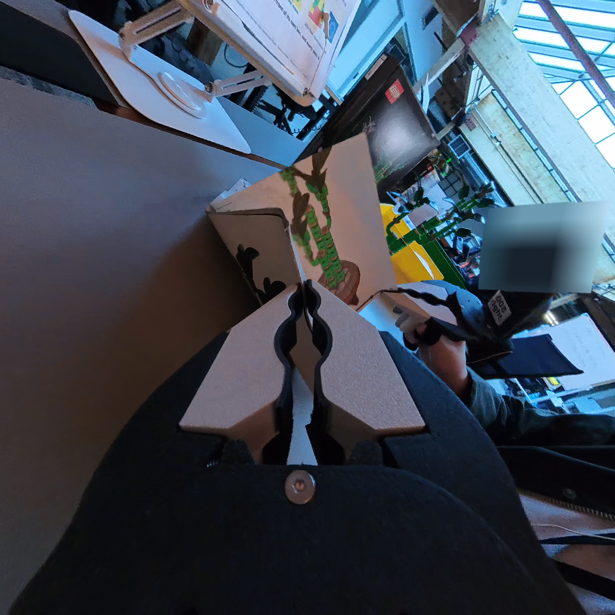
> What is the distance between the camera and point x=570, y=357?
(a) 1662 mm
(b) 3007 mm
(b) 3007 mm
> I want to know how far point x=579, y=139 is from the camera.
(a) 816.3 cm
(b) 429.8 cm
(b) 429.8 cm
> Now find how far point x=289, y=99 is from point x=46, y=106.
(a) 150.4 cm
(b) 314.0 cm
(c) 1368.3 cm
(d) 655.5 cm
(b) 314.0 cm
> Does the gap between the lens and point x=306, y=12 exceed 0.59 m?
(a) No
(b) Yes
(a) No
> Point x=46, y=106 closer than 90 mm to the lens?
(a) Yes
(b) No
(b) No
